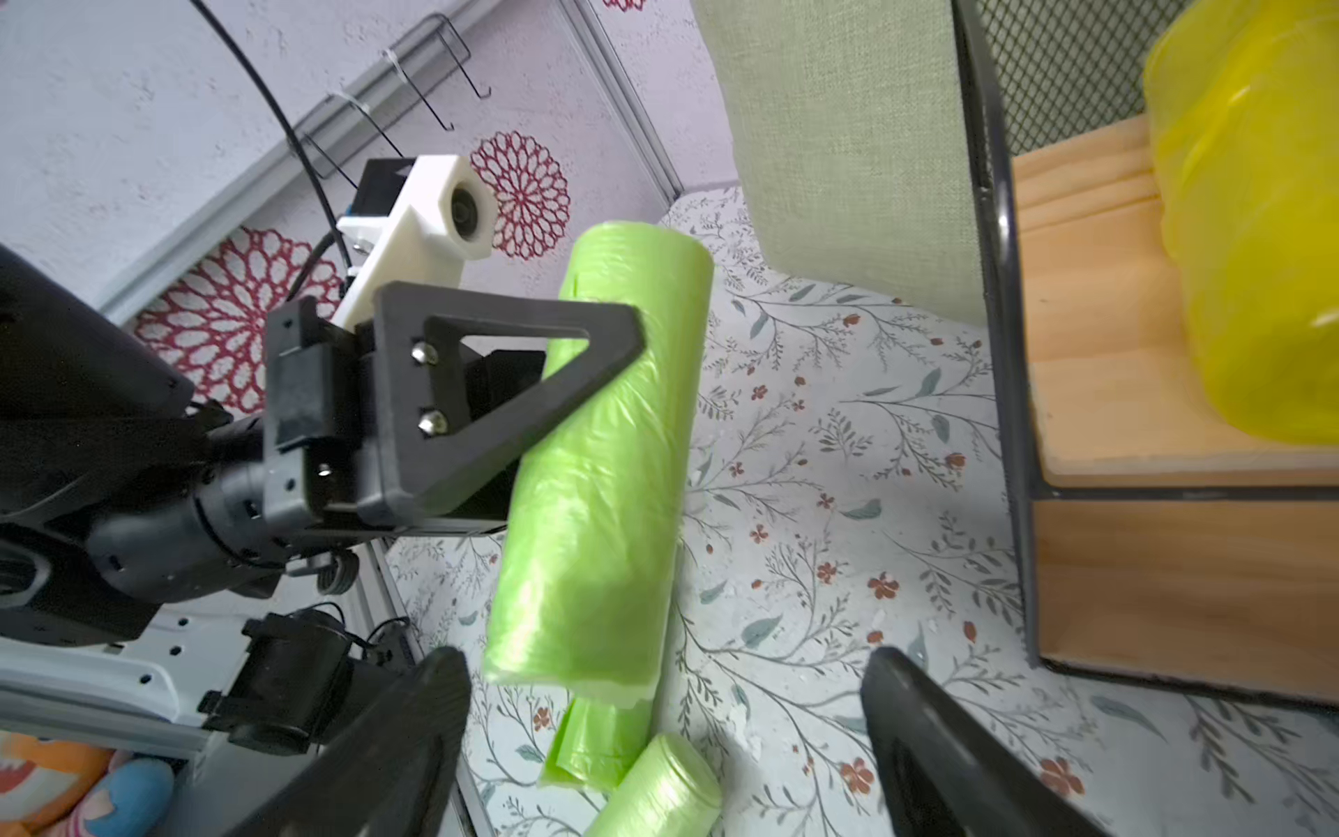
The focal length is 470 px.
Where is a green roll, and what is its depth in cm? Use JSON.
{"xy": [597, 495], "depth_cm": 12.6}
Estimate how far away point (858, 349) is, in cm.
41.8
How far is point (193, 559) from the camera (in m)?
0.149
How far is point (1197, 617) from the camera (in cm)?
20.6
